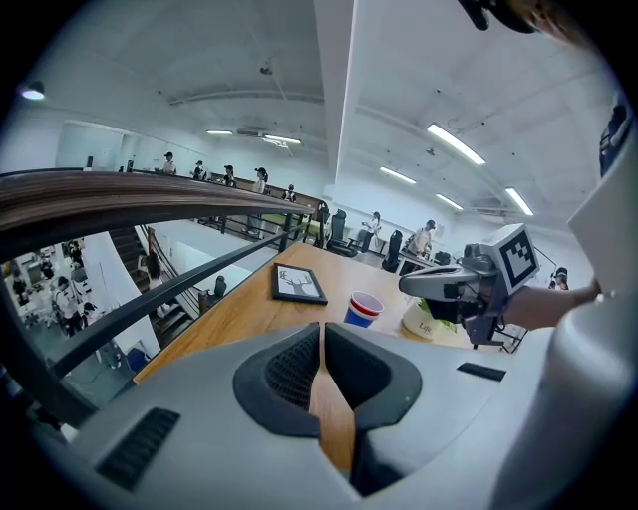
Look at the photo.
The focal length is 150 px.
In camera coordinates, the spot at [388, 265] has a depth of 3.06 m.
The camera is separated from the spot at [408, 215] by 5.38 m.
The spot at [403, 218] appears at a camera distance of 5.42 m.
The distance between the lens and the spot at [430, 315] is 0.37 m.
Relative to the camera, the spot at [331, 233] sits at a depth of 3.03 m.
The spot at [372, 188] lies at roughly 5.27 m from the camera.
